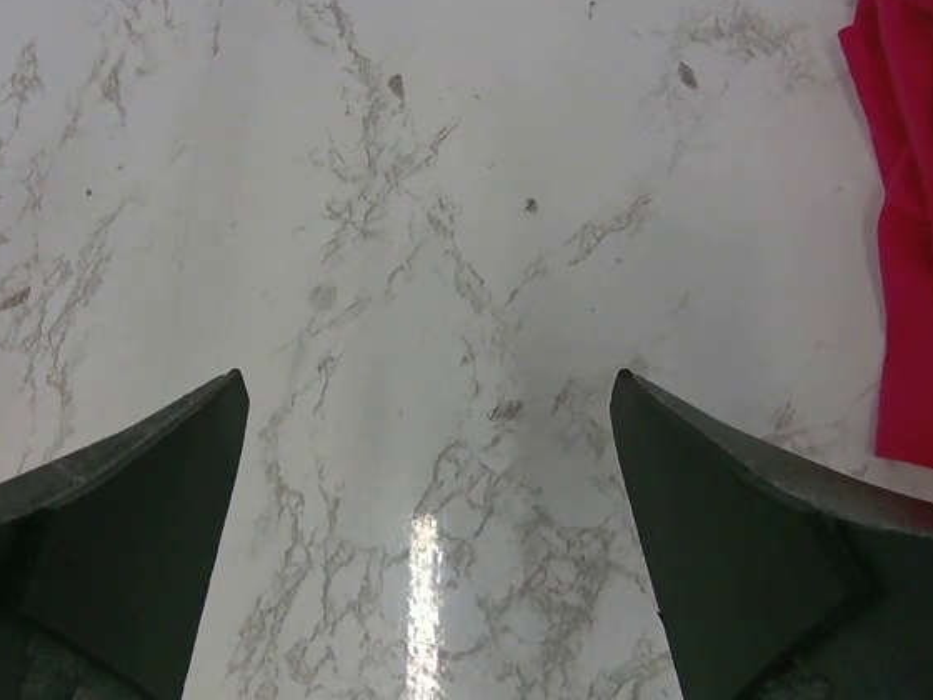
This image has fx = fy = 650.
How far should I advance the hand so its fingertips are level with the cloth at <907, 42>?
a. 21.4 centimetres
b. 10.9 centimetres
b.
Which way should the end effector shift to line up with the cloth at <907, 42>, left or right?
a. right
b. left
a.
